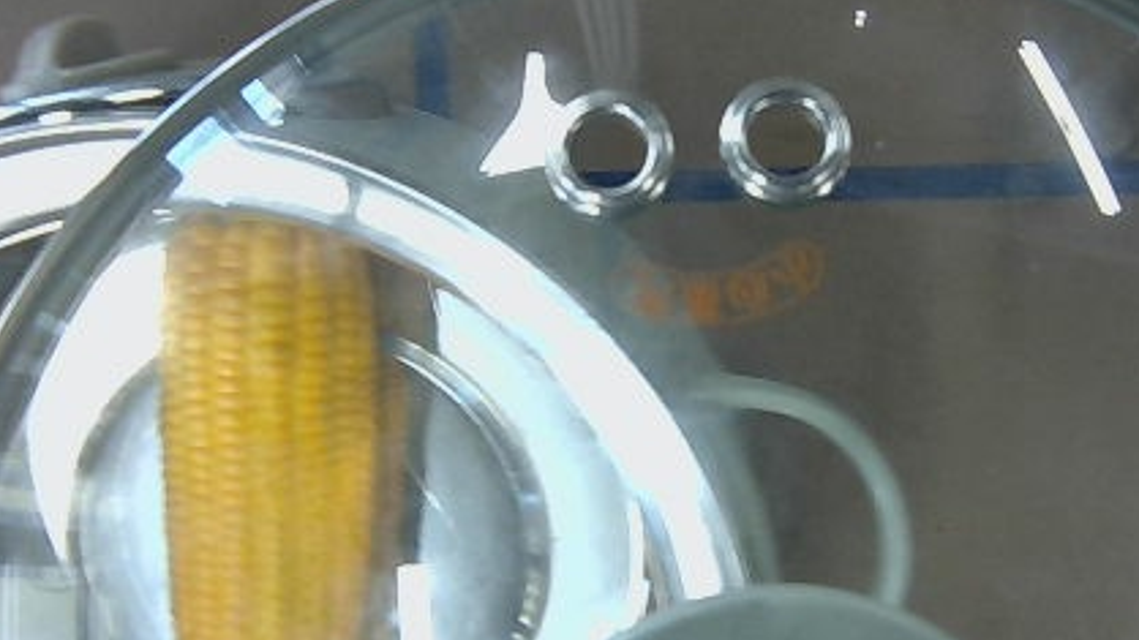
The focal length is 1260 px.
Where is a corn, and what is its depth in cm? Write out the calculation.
Pixel: (273, 412)
Edge pixels: (170, 556), (369, 556)
Size in the image = 369 − 170 = 199 px
True size ≈ 3.7 cm
Distance from the camera = focal length × true size ÷ size in the image = 1260 × 3.7 ÷ 199 = 23.4 cm
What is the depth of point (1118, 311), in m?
0.364
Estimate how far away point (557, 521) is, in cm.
25.0
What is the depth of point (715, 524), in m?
0.244
